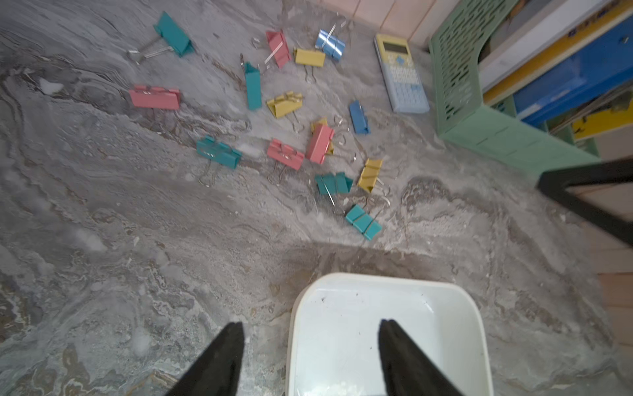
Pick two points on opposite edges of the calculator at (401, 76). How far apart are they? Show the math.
Physical size: about 16.4 cm
Edge pixels: (390, 35), (412, 112)
Size in the image = sqrt((412 - 390)^2 + (112 - 35)^2) = 80 px
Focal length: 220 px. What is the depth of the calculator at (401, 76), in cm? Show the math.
Depth = focal length * physical size / size in the image = 220 * 16.4 / 80 = 45.1 cm
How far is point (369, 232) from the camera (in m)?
0.326
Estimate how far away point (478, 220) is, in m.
0.414
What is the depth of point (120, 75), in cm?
28.2
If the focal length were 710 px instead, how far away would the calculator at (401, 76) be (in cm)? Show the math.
Depth = focal length * physical size / size in the image = 710 * 16.4 / 80 = 145.5 cm
